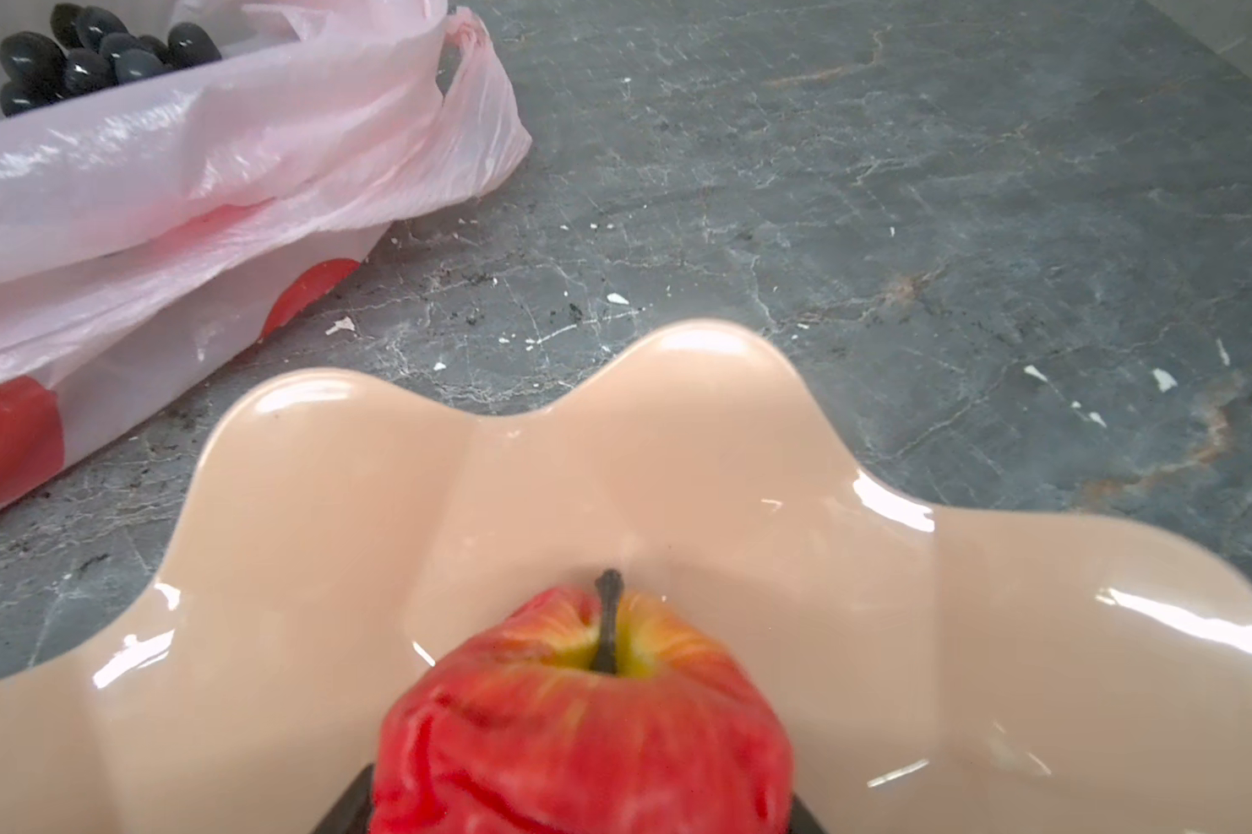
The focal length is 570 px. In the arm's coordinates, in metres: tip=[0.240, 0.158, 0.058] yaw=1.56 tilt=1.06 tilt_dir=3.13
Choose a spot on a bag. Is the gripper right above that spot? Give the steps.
Bag: at (50, 262)
Where the gripper would land: (568, 793)
Error right in the image ~ -0.123 m
Error up in the image ~ 0.104 m
Image right, in the arm's axes = (cos(yaw), sin(yaw)) = (cos(1.56), sin(1.56)) = (0.011, 1.000)
Image up, in the arm's axes = (-sin(yaw), cos(yaw)) = (-1.000, 0.011)
Move = error right * image right + error up * image up = -0.123 * (0.011, 1.000) + 0.104 * (-1.000, 0.011) = (-0.105, -0.122) m
Target = tip + move = (0.240, 0.158) + (-0.105, -0.122) = (0.135, 0.036) m
Length of the move = sqrt((-0.105)**2 + (-0.122)**2) = 0.161 m
Lined up (within 0.02 m)? 0.161 >= 0.02, so no
